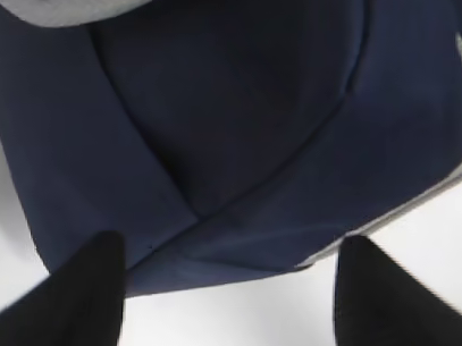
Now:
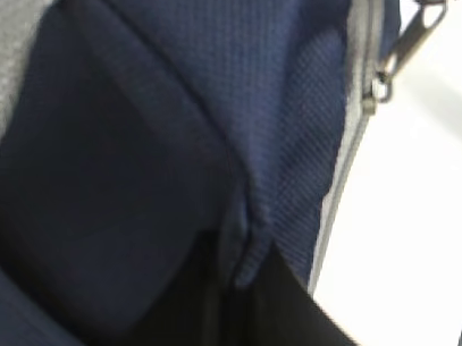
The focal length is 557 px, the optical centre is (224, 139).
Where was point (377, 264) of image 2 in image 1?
[446, 257]
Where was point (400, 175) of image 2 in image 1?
out of view
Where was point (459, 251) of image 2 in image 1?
out of view
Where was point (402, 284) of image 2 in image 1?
out of view
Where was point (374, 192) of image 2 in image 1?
out of view
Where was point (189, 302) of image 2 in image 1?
on the gripper
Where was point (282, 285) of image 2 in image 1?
on the gripper
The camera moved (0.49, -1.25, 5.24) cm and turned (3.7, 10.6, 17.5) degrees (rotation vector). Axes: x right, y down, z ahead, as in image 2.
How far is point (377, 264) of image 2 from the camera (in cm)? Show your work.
Same point in image 1: (446, 257)
Lens distortion: small
With the camera's turn undone = (446, 257) rotated by (-3.7, -10.6, -17.5) degrees = (366, 232)
Parallax in y = 232 - 264 = -32 px
Pixels from centre = 232 - 139 = 93 px
Depth = (focal length * move down - pixels from centre * move ahead) / parallax = (557 * (-1.25) - 93 * 5.24) / (-32) = (-696.25 - 487.32) / (-32) = -1183.57 / (-32) = 37.0 cm
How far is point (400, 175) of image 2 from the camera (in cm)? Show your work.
Same point in image 1: out of view, so can't triangulate
Estimated depth ≈ 41.0 cm
